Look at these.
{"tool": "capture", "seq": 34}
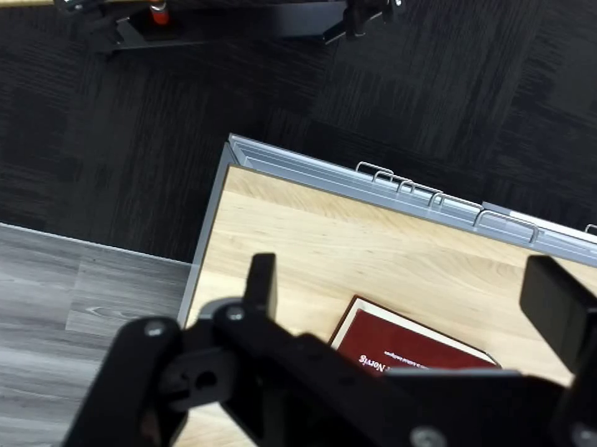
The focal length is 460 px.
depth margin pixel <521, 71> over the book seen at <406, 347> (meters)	0.89
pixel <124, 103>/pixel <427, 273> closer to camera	pixel <427, 273>
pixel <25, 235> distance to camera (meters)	1.25
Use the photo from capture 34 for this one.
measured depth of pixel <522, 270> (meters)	0.53
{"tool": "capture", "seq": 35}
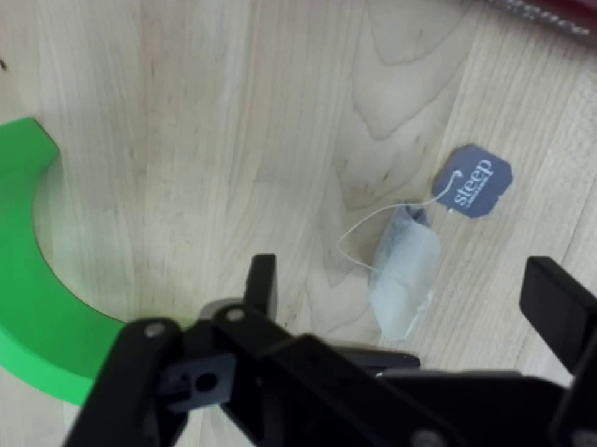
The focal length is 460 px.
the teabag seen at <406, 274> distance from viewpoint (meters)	0.18
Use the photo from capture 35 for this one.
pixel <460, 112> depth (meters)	0.18
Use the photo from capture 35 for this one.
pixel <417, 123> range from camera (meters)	0.18
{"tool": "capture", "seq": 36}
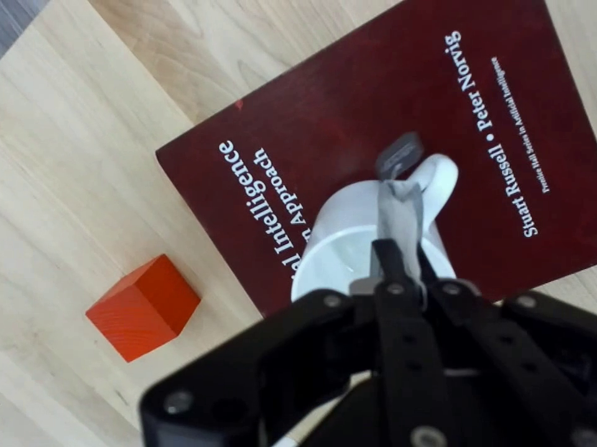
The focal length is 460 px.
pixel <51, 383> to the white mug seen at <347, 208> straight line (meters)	0.37
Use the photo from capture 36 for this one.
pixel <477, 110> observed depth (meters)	0.26
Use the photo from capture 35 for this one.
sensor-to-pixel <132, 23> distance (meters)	0.18
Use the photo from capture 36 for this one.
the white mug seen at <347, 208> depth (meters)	0.23
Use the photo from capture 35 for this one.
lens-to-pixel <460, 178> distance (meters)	0.19
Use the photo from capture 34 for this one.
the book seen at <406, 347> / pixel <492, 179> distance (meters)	1.13
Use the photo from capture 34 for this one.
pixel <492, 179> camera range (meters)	1.45
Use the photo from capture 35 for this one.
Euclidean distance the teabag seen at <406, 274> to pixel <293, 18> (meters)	0.11
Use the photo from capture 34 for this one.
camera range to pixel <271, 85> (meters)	1.26
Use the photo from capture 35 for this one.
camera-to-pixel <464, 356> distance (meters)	0.23
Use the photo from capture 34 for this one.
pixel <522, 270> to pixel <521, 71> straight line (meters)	1.08
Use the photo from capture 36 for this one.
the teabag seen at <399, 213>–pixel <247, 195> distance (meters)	0.14
